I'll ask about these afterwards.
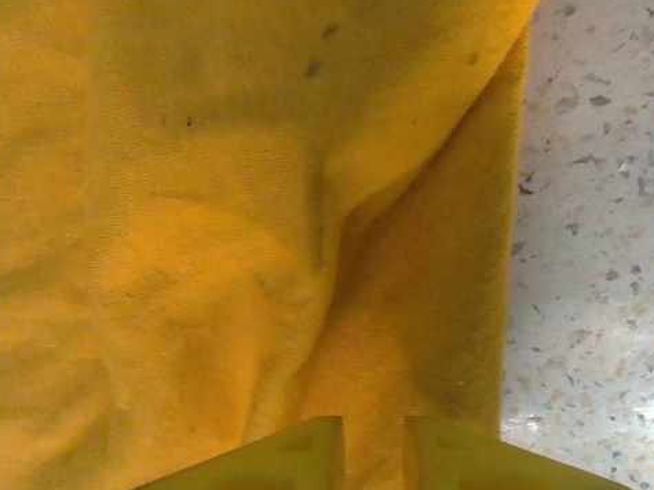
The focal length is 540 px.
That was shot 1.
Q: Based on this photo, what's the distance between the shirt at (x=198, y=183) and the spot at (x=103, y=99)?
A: 28 millimetres
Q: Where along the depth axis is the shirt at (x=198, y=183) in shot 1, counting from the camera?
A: 113 millimetres
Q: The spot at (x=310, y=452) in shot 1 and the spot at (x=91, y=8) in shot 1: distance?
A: 101 millimetres
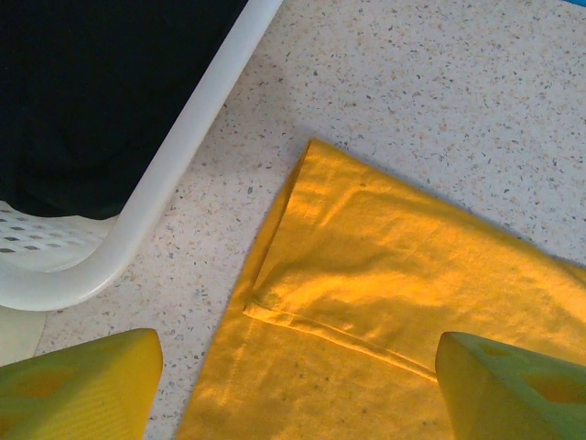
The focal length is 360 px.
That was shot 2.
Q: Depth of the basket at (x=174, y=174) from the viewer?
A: 144 millimetres
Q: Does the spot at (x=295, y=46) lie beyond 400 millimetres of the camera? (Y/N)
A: N
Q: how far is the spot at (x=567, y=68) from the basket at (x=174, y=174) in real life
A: 320 millimetres
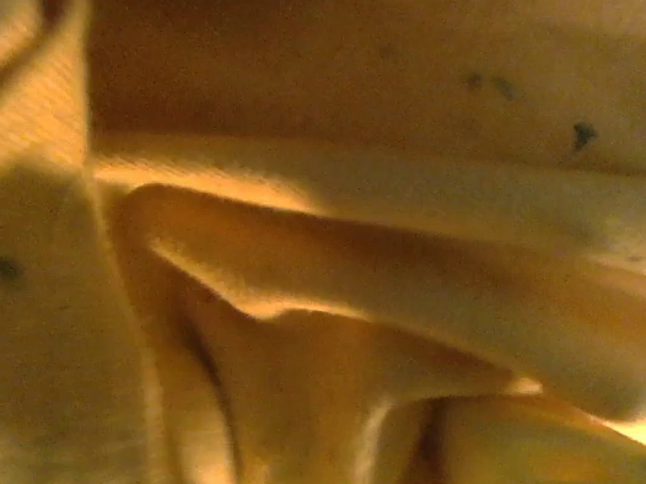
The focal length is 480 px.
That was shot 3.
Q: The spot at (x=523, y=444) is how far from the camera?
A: 72 millimetres
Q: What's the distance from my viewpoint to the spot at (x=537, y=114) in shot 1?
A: 106 millimetres
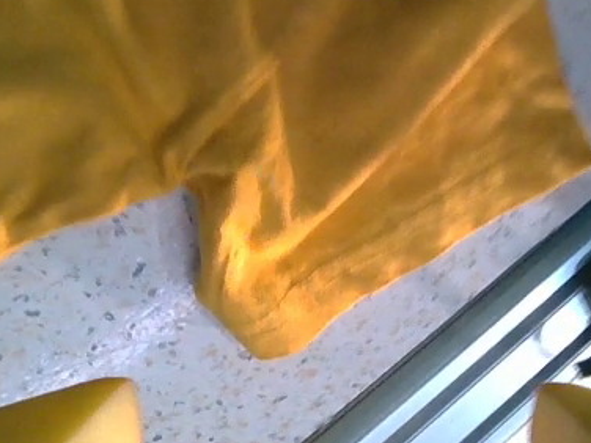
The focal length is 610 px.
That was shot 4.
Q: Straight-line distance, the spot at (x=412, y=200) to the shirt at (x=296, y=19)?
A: 78 millimetres
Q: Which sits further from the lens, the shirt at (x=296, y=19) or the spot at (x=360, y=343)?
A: the spot at (x=360, y=343)
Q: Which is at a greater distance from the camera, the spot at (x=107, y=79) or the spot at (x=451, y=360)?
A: the spot at (x=451, y=360)
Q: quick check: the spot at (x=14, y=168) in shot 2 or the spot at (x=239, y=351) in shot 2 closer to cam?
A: the spot at (x=14, y=168) in shot 2
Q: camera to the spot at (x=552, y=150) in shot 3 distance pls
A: 71 millimetres
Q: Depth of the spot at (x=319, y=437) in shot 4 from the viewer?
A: 244 millimetres
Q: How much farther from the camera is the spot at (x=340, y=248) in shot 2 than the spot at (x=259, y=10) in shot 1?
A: 131 millimetres
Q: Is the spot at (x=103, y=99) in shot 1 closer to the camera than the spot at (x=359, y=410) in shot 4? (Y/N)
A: Y
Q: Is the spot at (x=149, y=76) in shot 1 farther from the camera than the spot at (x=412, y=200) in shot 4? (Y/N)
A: N
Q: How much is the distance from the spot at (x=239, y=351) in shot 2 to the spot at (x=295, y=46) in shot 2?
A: 228 millimetres
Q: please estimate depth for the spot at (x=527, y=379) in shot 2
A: 68 millimetres
